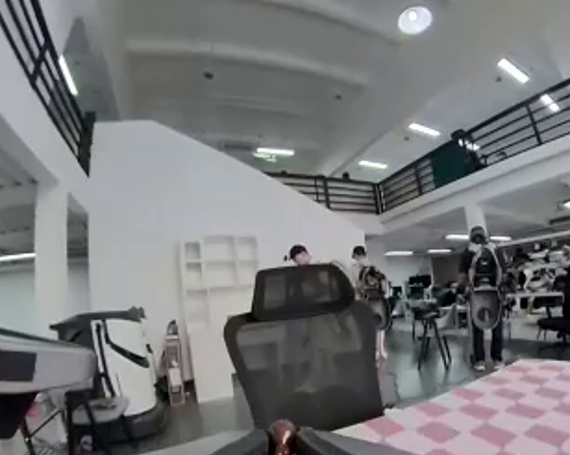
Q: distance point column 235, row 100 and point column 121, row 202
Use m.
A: 5.443 meters
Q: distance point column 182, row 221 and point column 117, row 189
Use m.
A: 1.090 meters
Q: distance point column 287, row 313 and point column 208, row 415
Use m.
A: 2.584 meters
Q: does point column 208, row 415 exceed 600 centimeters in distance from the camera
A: no
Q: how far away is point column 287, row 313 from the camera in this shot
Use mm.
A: 962 millimeters
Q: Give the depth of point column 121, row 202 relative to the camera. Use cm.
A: 383.8 centimeters
